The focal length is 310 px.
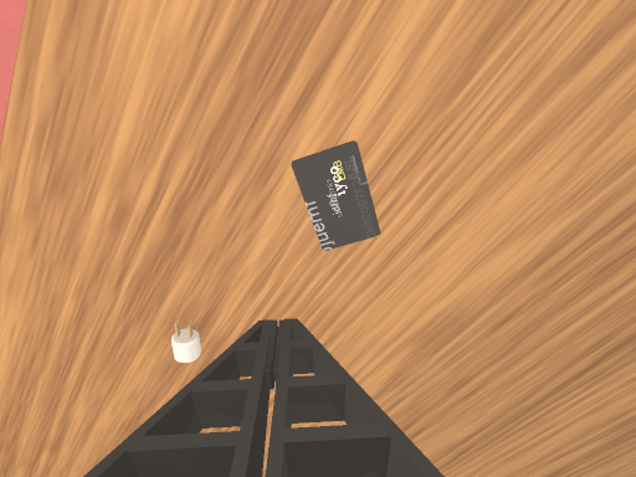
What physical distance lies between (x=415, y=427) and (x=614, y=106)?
40.4 cm

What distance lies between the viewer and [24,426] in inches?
15.86

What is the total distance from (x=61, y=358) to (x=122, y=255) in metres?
0.170

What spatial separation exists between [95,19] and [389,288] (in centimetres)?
30.4

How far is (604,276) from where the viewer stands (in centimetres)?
29.9

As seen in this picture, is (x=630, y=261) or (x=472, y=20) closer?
(x=472, y=20)

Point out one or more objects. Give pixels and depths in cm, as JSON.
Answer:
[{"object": "plug", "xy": [185, 344], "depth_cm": 30.6}, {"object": "card", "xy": [337, 195], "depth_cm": 25.7}]

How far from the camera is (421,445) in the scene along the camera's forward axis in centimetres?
43.2

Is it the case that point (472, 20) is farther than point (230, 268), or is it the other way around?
point (230, 268)

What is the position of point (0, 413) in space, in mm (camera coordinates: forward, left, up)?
(389, 397, -218)

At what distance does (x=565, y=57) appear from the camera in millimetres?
213

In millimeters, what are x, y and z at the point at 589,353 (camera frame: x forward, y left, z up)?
(349, -305, -129)

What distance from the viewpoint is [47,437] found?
1.361 ft

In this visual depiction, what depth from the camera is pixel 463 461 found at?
45.3 centimetres

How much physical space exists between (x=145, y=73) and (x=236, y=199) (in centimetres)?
10.5

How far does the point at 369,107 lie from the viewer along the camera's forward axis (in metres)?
0.226

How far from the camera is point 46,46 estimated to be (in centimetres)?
20.6

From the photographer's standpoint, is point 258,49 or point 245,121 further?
point 245,121
